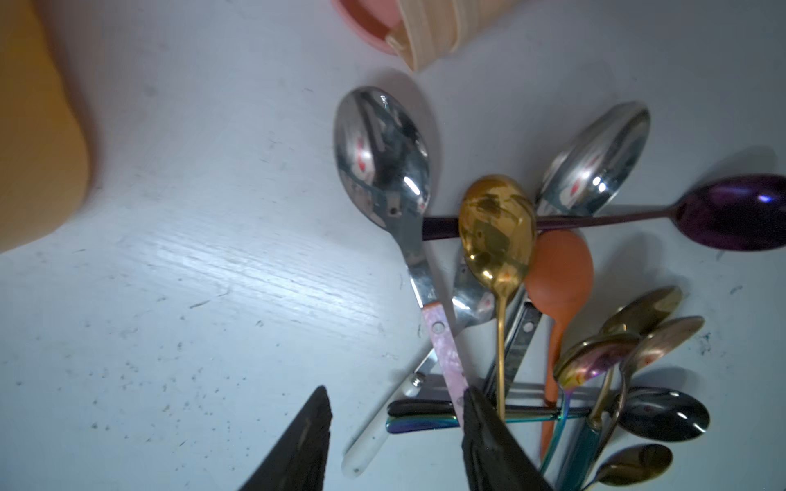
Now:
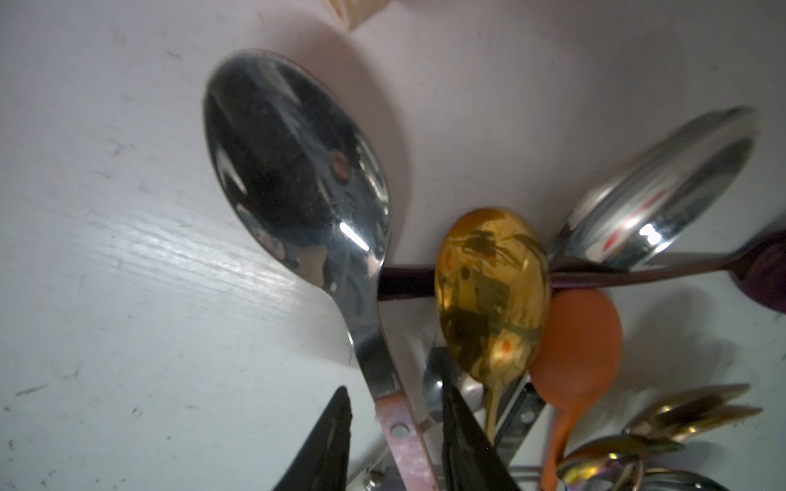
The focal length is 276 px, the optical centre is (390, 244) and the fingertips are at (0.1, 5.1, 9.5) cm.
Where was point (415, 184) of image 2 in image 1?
[444, 163]
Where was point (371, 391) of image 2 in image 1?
[419, 299]
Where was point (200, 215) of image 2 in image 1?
[315, 185]
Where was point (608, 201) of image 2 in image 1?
[566, 163]
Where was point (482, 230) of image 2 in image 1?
[489, 194]
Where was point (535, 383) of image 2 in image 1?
[532, 299]
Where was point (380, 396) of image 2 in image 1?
[425, 303]
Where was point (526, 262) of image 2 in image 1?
[521, 218]
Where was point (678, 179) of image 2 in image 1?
[605, 146]
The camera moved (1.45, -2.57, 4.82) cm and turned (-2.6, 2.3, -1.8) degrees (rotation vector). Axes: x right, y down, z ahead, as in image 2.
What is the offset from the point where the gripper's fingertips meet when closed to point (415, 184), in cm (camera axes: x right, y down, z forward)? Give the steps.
Same point in image 1: (444, 163)
Lens distortion: small, but non-square pixels can throw off triangulation
Estimated depth ~ 8.4 cm
Right of the camera = (x - centre x) * depth / focal length = (415 - 390) * 8.4 / 276 = 0.8 cm
Down from the camera = (y - centre y) * depth / focal length = (184 - 244) * 8.4 / 276 = -1.8 cm
Offset = (right, down, depth) - fingertips = (0.8, -1.8, 8.4) - (0.1, 5.1, 9.5) = (0.7, -6.9, -1.1) cm
Between the fingers? no
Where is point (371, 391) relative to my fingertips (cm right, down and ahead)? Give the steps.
Same point in image 1: (419, 299)
Lens distortion: small
Corrected for the turn = (419, 299) rotated by (2.6, -2.3, 1.8) degrees = (406, 287)
Shift in y = 287 - 391 = -104 px
Pixels from centre = 287 - 244 = 43 px
Depth = (focal length * move down - pixels from centre * move ahead) / shift = (276 * (-2.57) - 43 * 4.82) / (-104) = (-709.32 - 207.26) / (-104) = -916.58 / (-104) = 8.8 cm
Right of the camera ~ -0.6 cm
Down from the camera ~ 4.4 cm
Offset = (right, down, depth) - fingertips = (-0.6, 4.4, 8.8) - (0.1, 5.1, 9.5) = (-0.7, -0.7, -0.7) cm
Between the fingers? yes
